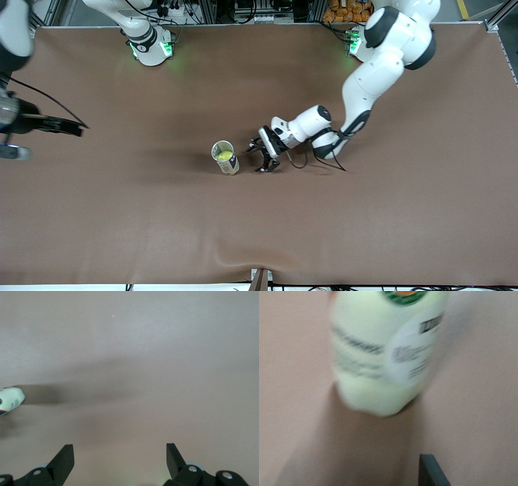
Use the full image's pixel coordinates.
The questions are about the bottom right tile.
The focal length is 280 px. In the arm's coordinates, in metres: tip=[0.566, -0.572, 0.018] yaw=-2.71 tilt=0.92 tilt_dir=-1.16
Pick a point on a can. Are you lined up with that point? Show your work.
Can: at (389, 314)
Spot straight below the gripper: (339, 481)
Error right in the image ≈ 0.026 m
Error up in the image ≈ 0.040 m
Image right, in the arm's axes = (cos(yaw), sin(yaw)) = (cos(-2.71), sin(-2.71)) = (-0.908, -0.418)
Image up, in the arm's axes = (-sin(yaw), cos(yaw)) = (0.418, -0.908)
Move = error right × image right + error up × image up = 0.026 × (-0.908, -0.418) + 0.040 × (0.418, -0.908) = (-0.007, -0.047) m
Target = tip + move = (0.566, -0.572) + (-0.007, -0.047) = (0.559, -0.619) m
Distance to move = √((-0.007)² + (-0.047)²) = 0.048 m
Lined up (within 0.02 m)? 0.048 ≥ 0.02, so no
